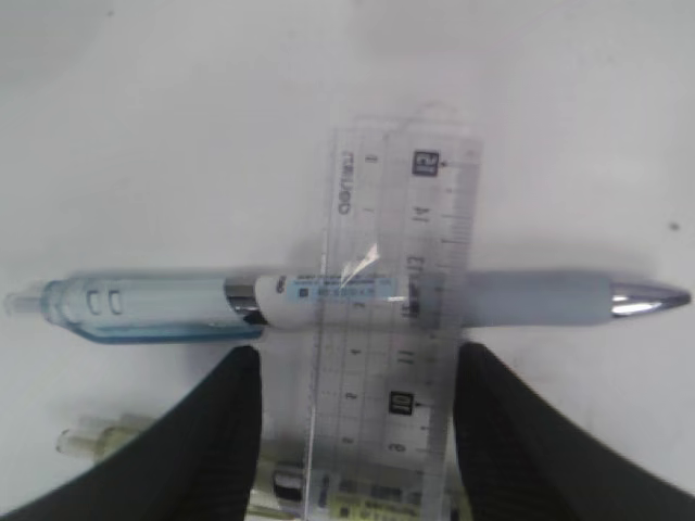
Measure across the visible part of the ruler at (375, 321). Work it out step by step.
Actual size ≈ 3.1 cm
Edges: (320, 316), (461, 329)
Apparent size = √((461 - 320)² + (329 - 316)²) = 142 px
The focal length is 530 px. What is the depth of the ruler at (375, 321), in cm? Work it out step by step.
Depth = focal length × actual size / apparent size = 530 × 3.1 / 142 = 11.6 cm
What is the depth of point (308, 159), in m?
0.12
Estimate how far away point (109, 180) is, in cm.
12.5
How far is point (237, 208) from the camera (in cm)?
12.2
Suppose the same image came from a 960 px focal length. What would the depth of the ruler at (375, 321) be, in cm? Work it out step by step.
Depth = focal length × actual size / apparent size = 960 × 3.1 / 142 = 21.0 cm
